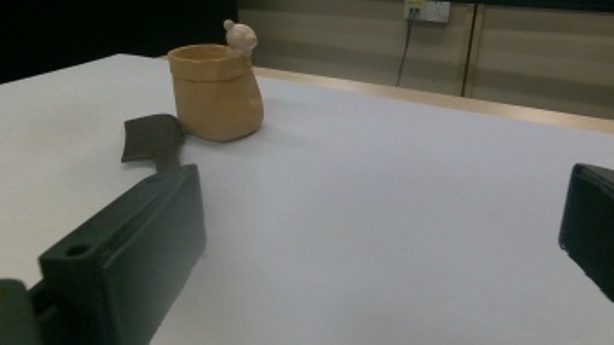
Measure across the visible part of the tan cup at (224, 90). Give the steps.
Physical span ≈ 7.5 cm
Opposite edges: (176, 98), (257, 85)
Span in the image = √((257 - 176)² + (98 - 85)²) = 82 px
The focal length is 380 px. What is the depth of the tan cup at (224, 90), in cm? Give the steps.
Depth = focal length · physical span / span in the image = 380 · 7.5 / 82 = 34.8 cm
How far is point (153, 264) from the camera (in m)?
0.07
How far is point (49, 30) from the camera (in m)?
0.83
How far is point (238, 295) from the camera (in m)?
0.20
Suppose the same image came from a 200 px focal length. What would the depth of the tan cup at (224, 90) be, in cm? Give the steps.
Depth = focal length · physical span / span in the image = 200 · 7.5 / 82 = 18.3 cm
